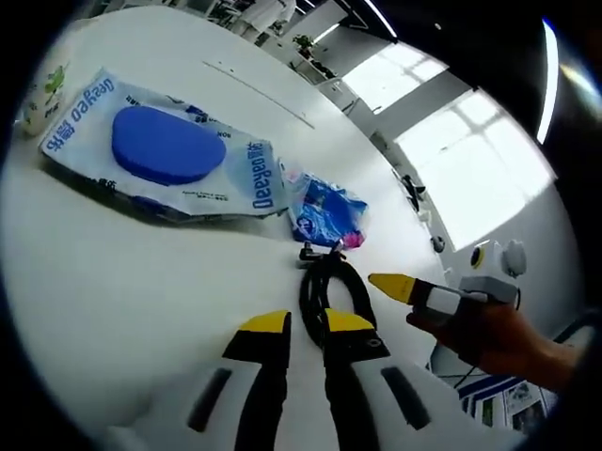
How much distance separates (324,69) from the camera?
268.3 centimetres

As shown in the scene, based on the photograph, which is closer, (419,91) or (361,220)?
(361,220)

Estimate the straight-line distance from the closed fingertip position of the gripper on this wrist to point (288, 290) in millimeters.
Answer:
34

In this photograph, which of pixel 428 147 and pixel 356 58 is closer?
pixel 428 147

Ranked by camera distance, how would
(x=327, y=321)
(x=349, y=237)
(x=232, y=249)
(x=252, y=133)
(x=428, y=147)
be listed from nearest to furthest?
(x=327, y=321) → (x=232, y=249) → (x=252, y=133) → (x=349, y=237) → (x=428, y=147)

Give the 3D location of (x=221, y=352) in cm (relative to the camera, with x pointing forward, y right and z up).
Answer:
(9.2, -5.1, -7.7)

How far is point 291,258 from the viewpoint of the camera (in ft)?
0.576

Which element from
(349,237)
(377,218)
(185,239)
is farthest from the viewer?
(377,218)

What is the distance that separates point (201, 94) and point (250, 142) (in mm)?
109

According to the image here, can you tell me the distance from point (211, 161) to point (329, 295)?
164mm

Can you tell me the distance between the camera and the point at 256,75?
349mm

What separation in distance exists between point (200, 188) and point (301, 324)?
0.130m

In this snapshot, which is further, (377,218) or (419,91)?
(419,91)

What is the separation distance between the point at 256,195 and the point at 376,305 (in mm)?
212

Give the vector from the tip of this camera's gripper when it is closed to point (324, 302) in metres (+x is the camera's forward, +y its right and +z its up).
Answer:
(0.037, 0.017, -0.017)

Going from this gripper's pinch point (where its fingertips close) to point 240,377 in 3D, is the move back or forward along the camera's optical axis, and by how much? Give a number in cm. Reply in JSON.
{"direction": "back", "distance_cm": 7.2}

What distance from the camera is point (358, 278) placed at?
0.217m

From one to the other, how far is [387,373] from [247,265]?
11.7cm

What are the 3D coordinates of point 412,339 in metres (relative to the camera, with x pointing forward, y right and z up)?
(0.287, 0.196, -0.216)

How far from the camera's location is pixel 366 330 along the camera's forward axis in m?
0.076

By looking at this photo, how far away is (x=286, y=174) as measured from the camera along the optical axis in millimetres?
234

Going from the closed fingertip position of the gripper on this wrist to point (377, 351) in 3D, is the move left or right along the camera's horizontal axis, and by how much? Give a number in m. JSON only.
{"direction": "right", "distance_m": 0.028}

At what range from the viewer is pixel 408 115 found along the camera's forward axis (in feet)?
7.818

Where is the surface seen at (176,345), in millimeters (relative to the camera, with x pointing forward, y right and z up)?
(75, -71, -66)

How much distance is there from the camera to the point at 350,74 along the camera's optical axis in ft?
11.249

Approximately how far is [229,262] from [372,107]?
3.711m

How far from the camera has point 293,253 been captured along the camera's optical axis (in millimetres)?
181
